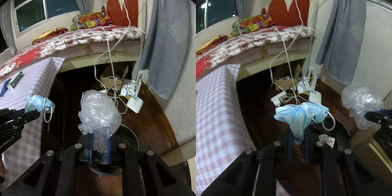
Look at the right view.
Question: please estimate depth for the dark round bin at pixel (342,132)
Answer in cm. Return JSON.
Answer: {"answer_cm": 39.6}

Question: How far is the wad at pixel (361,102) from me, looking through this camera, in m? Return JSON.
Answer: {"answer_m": 0.126}

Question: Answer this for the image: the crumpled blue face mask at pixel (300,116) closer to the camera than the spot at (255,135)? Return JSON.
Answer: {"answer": true}

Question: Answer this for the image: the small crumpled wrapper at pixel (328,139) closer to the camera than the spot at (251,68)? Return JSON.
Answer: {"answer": true}

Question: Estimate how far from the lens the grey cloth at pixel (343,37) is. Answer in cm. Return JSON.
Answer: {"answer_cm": 36.4}

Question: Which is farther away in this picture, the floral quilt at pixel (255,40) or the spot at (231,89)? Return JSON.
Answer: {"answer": "floral quilt at pixel (255,40)"}

